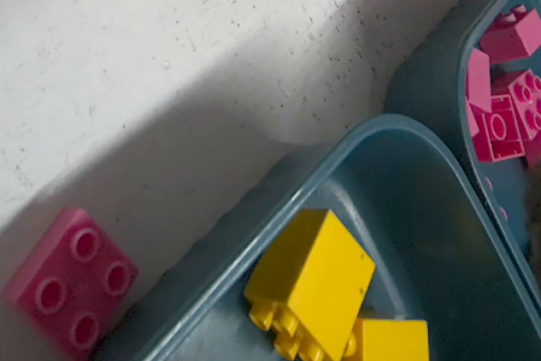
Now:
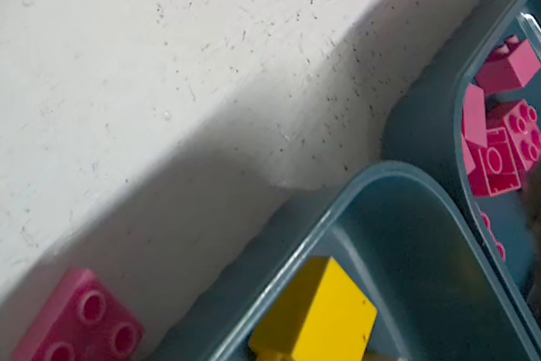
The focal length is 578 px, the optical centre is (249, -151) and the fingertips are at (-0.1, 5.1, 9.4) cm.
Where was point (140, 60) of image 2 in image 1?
[140, 8]
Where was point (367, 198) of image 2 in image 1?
[366, 150]
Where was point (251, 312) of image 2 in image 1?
[242, 256]
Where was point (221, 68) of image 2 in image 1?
[222, 22]
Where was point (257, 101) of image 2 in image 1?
[258, 57]
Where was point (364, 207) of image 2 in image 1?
[362, 159]
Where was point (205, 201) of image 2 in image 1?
[203, 150]
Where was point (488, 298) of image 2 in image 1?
[489, 257]
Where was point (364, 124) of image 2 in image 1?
[366, 85]
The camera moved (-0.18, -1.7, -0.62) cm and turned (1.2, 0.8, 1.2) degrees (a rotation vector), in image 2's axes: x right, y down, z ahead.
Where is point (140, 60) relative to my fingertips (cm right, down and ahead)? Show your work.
Same point in image 1: (140, 8)
Lens distortion: small, but non-square pixels can throw off triangulation
Depth by eye ≈ 27.2 cm
Right of the camera ≈ -5.2 cm
Down from the camera ≈ 9.3 cm
Offset = (right, down, depth) − fingertips = (-5.2, 9.3, 27.2) − (-0.1, 5.1, 9.4) = (-5.1, 4.2, 17.8) cm
Would closing now pinch that exact spot? no
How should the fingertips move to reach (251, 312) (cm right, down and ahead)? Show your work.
Same point in image 1: (242, 256)
Lens distortion: small, but non-square pixels can throw off triangulation
Depth by eye ≈ 19.1 cm
Right of the camera ≈ 0.1 cm
Down from the camera ≈ 14.3 cm
Offset = (right, down, depth) − fingertips = (0.1, 14.3, 19.1) − (-0.1, 5.1, 9.4) = (0.2, 9.2, 9.7) cm
Would closing now pinch that exact spot? no
